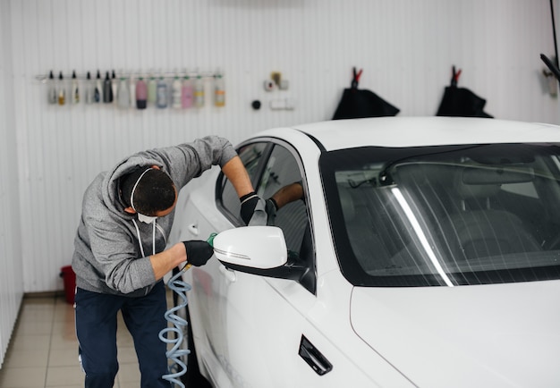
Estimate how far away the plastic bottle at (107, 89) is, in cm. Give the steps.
Opposite edges: (108, 71), (108, 103)
Actual size ~ 24.6 cm
Size in the image = 103 - 71 = 32 px
Focal length ~ 730 px
Depth = focal length * actual size / size in the image = 730 * 24.6 / 32 = 561.2 cm
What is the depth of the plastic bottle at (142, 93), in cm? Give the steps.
Opposite edges: (141, 77), (141, 109)
Actual size ~ 24.7 cm
Size in the image = 109 - 77 = 32 px
Depth = focal length * actual size / size in the image = 730 * 24.7 / 32 = 563.5 cm
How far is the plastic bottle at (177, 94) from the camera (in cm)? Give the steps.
Opposite edges: (177, 75), (177, 108)
Actual size ~ 25.5 cm
Size in the image = 108 - 75 = 33 px
Depth = focal length * actual size / size in the image = 730 * 25.5 / 33 = 564.1 cm
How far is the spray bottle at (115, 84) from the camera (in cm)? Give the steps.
Opposite edges: (113, 69), (116, 103)
Actual size ~ 25.5 cm
Size in the image = sqrt((116 - 113)**2 + (103 - 69)**2) = 34 px
Depth = focal length * actual size / size in the image = 730 * 25.5 / 34 = 547.5 cm
